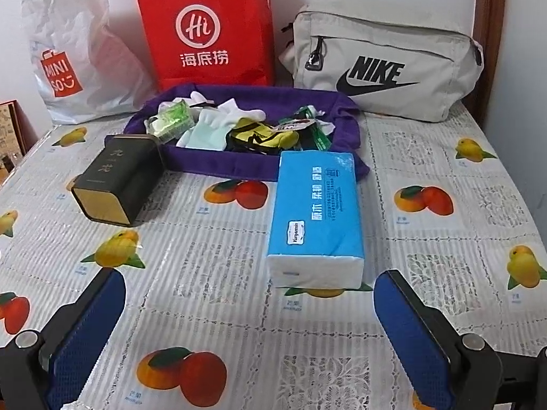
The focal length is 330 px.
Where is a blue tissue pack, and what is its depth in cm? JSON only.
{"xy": [315, 248], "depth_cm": 28.2}
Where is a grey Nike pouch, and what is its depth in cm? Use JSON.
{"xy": [407, 68], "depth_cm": 48.7}
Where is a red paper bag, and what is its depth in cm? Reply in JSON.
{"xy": [206, 15], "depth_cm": 52.4}
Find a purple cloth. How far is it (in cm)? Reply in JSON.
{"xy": [280, 101], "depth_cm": 58.1}
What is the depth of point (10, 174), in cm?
53.5
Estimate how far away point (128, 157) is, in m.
0.409
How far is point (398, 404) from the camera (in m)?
0.207
